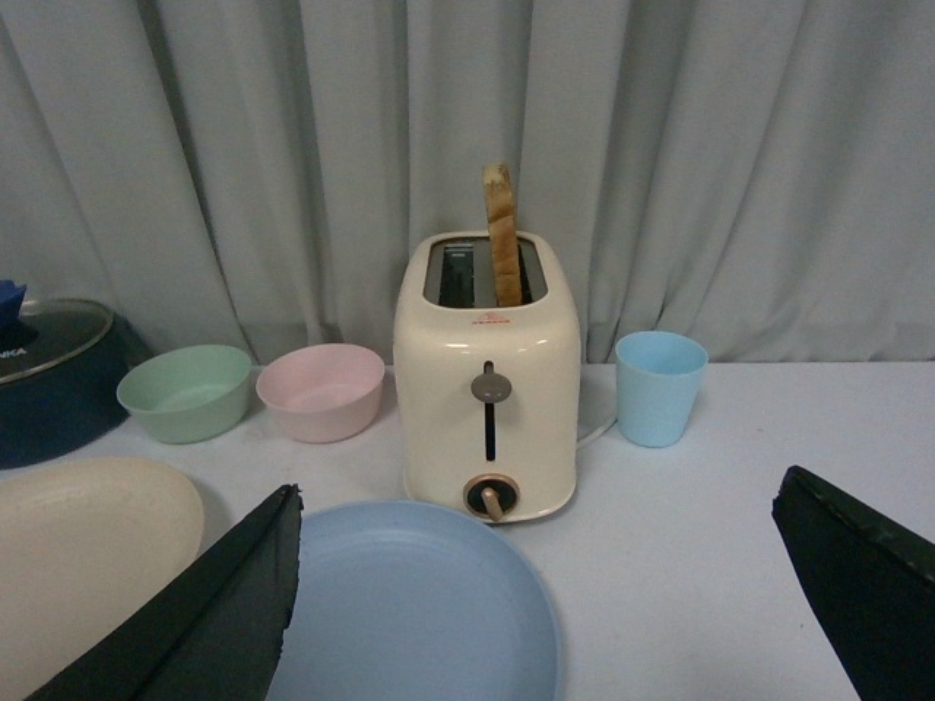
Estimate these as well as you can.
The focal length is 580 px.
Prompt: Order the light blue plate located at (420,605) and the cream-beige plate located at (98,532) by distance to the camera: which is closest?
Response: The light blue plate.

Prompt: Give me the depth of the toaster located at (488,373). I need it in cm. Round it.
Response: About 36 cm.

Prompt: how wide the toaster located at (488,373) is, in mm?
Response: About 122 mm.

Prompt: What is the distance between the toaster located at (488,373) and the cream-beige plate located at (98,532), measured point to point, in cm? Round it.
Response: About 33 cm.

